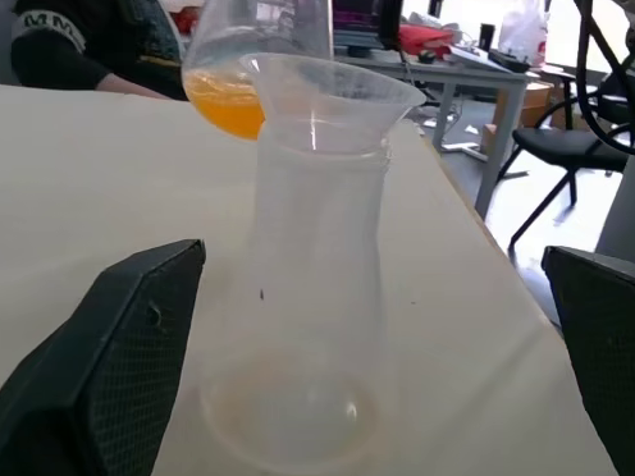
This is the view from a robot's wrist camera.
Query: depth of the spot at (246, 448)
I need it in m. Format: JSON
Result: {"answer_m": 0.203}
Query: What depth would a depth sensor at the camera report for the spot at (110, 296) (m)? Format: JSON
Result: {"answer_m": 0.070}
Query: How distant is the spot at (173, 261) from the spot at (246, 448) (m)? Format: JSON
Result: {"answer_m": 0.143}
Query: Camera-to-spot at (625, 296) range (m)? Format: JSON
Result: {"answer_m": 0.074}
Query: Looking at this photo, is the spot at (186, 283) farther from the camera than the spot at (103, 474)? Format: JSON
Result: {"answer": true}
